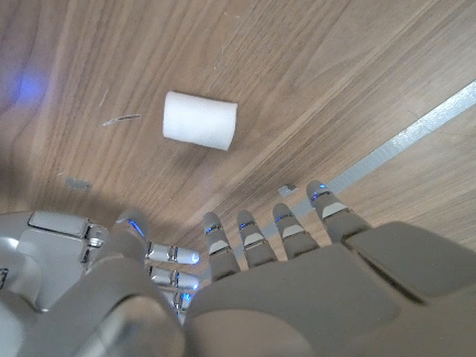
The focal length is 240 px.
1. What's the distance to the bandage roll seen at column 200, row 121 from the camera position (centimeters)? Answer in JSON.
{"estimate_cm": 18}
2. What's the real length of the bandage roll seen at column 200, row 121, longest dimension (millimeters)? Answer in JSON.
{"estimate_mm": 54}
